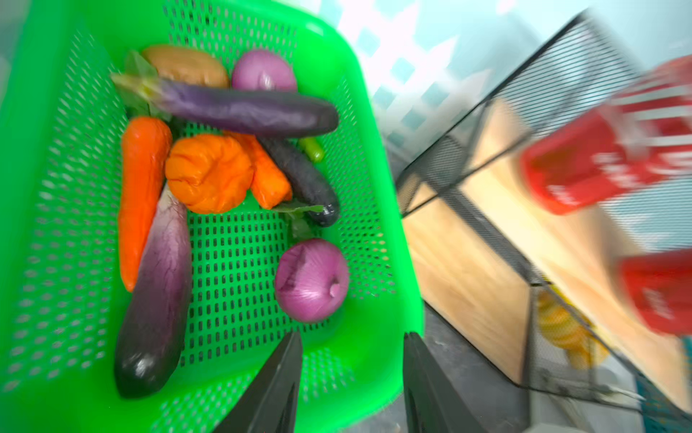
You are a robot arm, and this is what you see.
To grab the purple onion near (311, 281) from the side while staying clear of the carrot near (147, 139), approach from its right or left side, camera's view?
right
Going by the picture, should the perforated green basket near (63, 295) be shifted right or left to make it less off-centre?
right
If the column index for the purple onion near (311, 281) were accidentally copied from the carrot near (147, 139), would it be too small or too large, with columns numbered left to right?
too small
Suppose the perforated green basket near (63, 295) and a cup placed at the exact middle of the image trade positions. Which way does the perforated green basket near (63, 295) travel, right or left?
right
